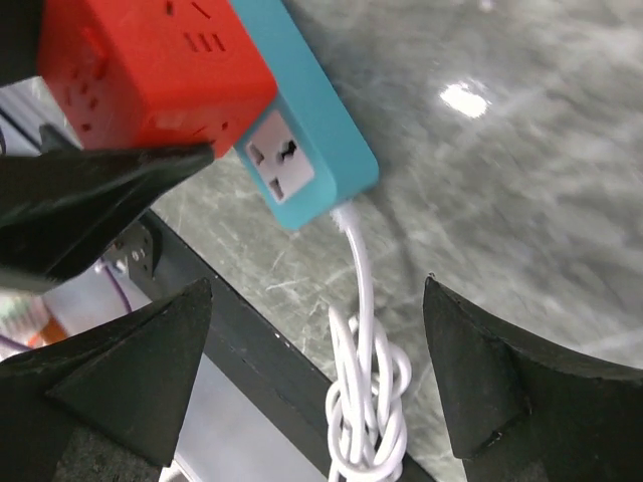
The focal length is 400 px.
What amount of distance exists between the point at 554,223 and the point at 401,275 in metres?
0.082

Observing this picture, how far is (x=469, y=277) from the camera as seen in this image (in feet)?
0.626

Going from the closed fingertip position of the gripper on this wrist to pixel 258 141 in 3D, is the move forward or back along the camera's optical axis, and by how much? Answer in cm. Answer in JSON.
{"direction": "forward", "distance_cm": 3.1}

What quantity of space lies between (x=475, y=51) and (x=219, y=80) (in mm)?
97

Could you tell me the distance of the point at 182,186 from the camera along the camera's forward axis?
1.030 ft

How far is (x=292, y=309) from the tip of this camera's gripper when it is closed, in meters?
0.148

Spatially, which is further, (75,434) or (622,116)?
(622,116)

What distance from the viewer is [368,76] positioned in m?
0.180

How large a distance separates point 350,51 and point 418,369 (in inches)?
7.08

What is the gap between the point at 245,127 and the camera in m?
0.172

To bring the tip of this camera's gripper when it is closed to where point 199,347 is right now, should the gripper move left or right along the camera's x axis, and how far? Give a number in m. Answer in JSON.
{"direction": "left", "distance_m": 0.039}

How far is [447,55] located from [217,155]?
106 mm

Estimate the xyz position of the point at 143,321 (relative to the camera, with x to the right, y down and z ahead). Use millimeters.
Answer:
(-47, 21, 99)

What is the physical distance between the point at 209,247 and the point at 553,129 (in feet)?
0.862

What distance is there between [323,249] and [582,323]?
0.140 meters

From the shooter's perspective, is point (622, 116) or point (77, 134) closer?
point (622, 116)

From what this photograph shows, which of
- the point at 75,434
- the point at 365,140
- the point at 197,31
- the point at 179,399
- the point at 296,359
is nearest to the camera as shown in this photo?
the point at 75,434

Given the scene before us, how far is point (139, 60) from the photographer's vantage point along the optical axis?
4.87 inches

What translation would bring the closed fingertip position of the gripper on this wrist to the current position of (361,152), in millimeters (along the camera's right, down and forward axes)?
(20, -57, 28)

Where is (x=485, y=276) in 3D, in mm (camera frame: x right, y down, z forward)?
(74, 18, 185)

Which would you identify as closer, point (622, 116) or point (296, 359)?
point (622, 116)

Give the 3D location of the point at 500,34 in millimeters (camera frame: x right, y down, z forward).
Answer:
(62, -74, 142)

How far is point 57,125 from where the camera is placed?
413 millimetres

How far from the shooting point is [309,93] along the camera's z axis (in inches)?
6.72

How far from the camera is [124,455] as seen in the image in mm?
88

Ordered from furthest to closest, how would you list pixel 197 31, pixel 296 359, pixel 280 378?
pixel 280 378 > pixel 296 359 > pixel 197 31

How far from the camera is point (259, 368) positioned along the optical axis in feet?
1.160
